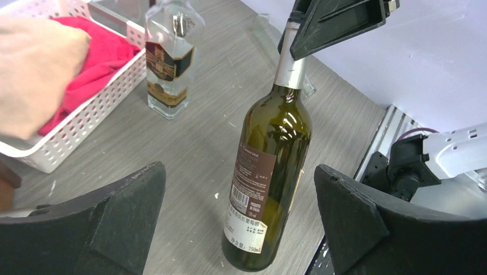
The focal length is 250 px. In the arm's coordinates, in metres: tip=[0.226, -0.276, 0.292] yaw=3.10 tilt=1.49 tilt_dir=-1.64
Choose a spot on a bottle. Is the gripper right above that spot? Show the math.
Bottle: at (174, 23)
Where the gripper would land: (189, 253)
Gap right in the picture ≈ -0.071 m
Gap up in the picture ≈ 0.232 m
Picture right, in the arm's axes = (cos(yaw), sin(yaw)) = (cos(3.10), sin(3.10)) = (-0.999, 0.042)
Picture up, in the arm's axes = (-sin(yaw), cos(yaw)) = (-0.042, -0.999)
Move = gap right × picture right + gap up × picture up = -0.071 × (-0.999, 0.042) + 0.232 × (-0.042, -0.999) = (0.061, -0.235) m
Target = tip + move = (0.226, -0.276) + (0.061, -0.235) = (0.287, -0.511) m
Distance to move = √(0.061² + (-0.235)²) = 0.243 m
Lined up (within 0.02 m)? 0.243 ≥ 0.02, so no
